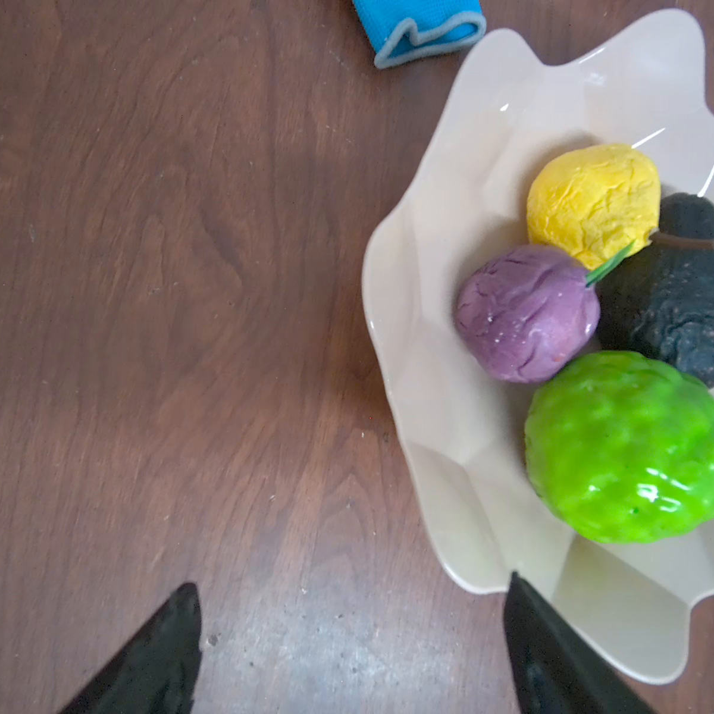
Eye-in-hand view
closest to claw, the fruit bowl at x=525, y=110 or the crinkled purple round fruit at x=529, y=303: the crinkled purple round fruit
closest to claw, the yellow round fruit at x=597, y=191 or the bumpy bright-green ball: the bumpy bright-green ball
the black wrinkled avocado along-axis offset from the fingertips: 11.4 cm
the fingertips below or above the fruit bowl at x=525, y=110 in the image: below
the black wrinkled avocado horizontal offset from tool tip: right: 14.7 cm
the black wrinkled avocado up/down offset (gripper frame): up: 3.0 cm
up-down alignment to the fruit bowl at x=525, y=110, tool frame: up: 10.3 cm
